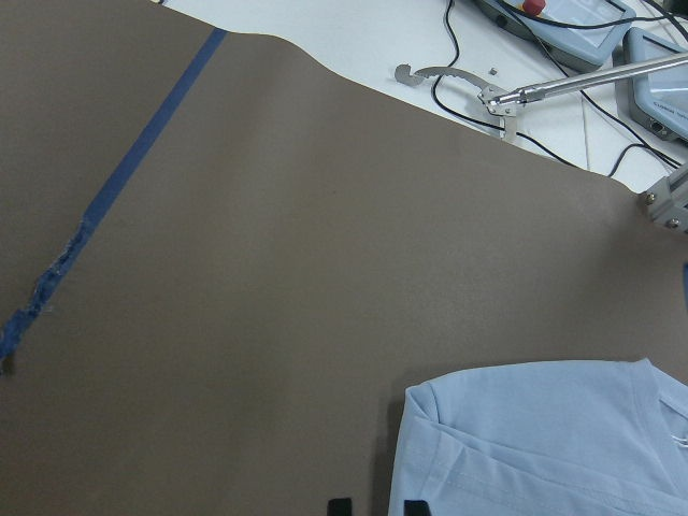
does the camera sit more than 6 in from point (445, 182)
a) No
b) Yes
b) Yes
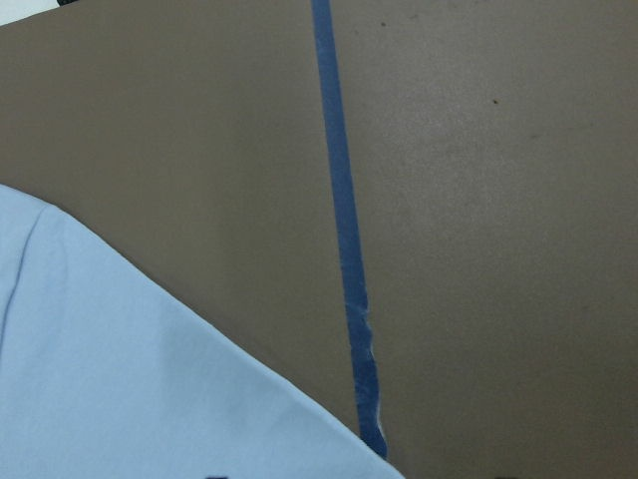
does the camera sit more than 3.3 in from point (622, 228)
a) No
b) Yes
b) Yes
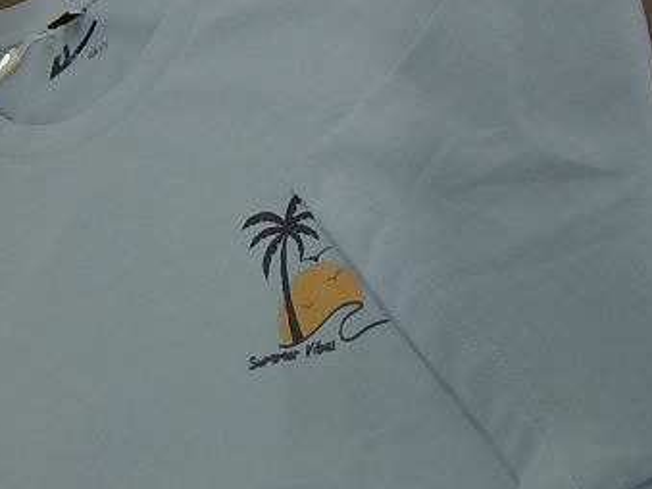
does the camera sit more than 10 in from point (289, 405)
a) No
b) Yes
b) Yes
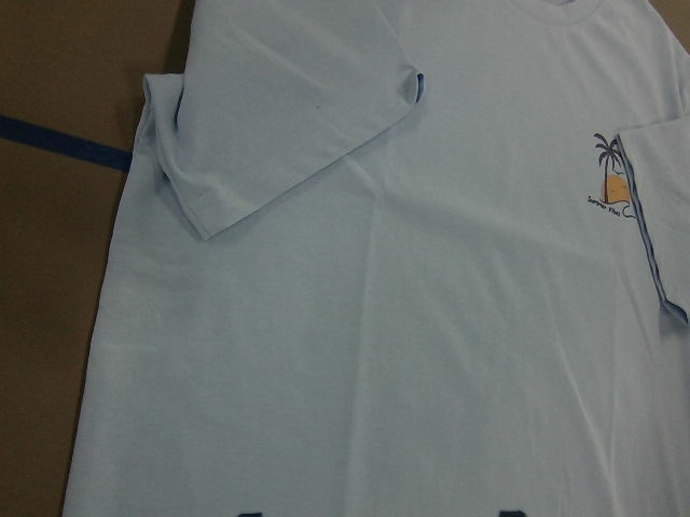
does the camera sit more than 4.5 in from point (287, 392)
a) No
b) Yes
b) Yes
